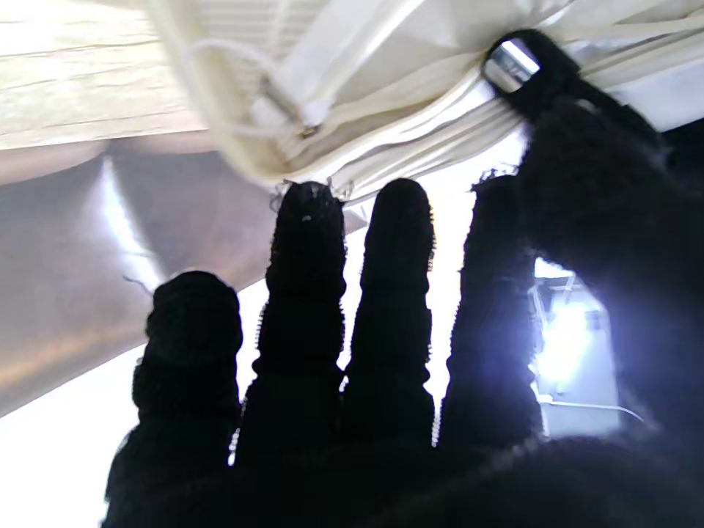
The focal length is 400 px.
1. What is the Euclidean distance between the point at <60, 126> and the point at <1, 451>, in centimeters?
Looks like 26.2 cm.
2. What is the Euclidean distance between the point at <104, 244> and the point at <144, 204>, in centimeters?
Looks like 6.9 cm.
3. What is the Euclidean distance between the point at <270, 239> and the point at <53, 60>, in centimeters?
Looks like 38.7 cm.
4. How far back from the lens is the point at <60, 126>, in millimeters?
I'd estimate 303 mm.
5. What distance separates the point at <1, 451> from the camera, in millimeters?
The point at <1, 451> sits about 316 mm away.
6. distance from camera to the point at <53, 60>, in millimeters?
Estimated at 215 mm.
